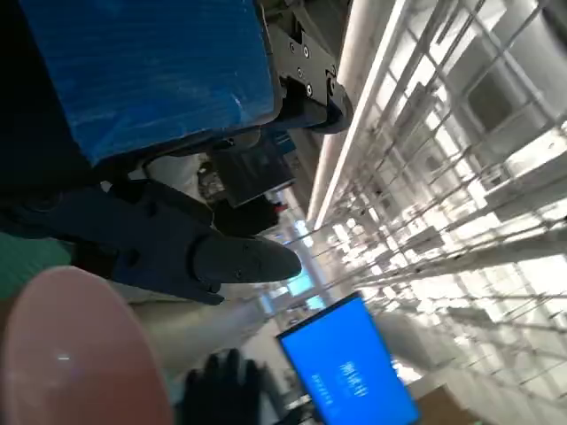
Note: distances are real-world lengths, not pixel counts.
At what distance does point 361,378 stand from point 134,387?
96.8 centimetres

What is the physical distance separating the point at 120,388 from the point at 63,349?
0.232 ft

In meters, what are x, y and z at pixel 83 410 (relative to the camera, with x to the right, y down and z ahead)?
(-0.185, 0.182, 0.319)

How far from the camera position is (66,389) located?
314mm

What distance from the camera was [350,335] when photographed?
1167mm

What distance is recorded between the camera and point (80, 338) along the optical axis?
1.067ft

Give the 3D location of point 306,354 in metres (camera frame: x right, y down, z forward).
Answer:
(0.079, 0.463, 1.146)

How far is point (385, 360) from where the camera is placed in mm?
1161

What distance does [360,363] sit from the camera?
115.3cm

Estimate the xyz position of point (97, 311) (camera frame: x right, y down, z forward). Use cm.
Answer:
(-17.6, 9.2, 32.7)

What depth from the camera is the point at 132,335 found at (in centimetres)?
35.6

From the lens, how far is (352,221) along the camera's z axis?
233.98 inches

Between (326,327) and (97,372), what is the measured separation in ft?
3.017

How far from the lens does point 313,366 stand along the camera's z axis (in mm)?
1140

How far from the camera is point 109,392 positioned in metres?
0.339
